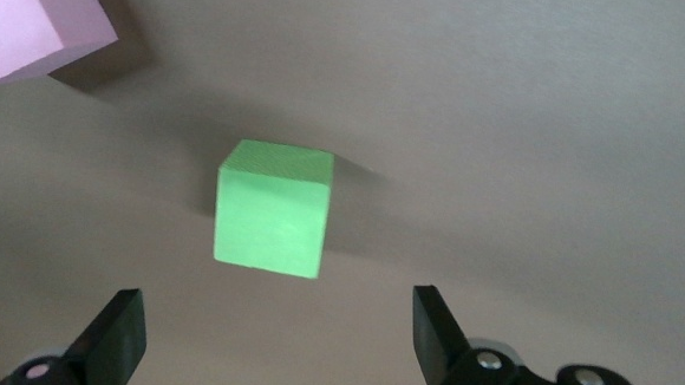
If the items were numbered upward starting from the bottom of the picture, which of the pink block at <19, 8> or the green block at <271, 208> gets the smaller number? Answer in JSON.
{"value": "the green block"}
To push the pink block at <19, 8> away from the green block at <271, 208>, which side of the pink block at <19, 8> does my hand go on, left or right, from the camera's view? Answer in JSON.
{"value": "right"}
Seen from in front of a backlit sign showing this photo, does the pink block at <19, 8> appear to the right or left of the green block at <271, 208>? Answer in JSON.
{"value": "left"}
